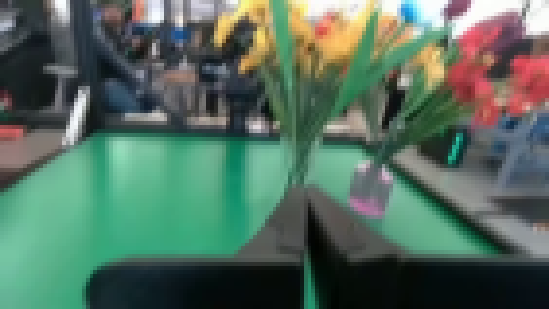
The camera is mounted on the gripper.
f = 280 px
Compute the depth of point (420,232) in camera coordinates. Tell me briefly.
That's 424 mm.
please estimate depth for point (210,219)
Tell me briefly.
It's 396 mm away.
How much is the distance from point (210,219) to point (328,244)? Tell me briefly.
Best guess: 351 mm.
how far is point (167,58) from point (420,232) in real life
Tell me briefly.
I get 2074 mm.
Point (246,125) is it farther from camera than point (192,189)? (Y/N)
Y
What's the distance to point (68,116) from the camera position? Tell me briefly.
About 713 mm from the camera.
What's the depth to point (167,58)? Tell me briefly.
Point (167,58) sits about 2040 mm away.
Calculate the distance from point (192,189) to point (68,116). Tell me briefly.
Somewhere around 488 mm.
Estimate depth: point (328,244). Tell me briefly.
Depth: 69 mm.
